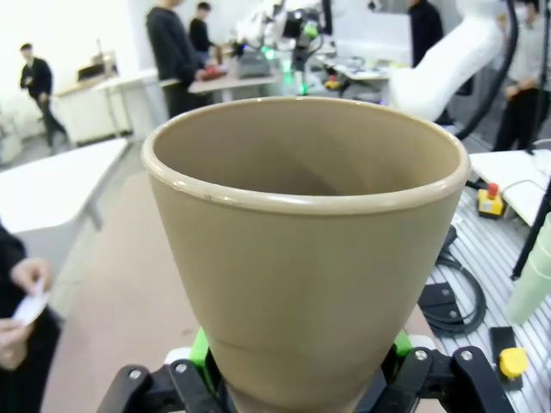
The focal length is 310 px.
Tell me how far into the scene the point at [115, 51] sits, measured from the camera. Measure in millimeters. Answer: approx. 3067 mm
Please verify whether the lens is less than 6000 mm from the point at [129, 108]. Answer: yes
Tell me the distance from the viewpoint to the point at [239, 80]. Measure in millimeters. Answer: approx. 1905 mm
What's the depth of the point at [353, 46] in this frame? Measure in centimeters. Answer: approx. 200.5 cm
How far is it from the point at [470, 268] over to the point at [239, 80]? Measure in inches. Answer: approx. 68.4 in
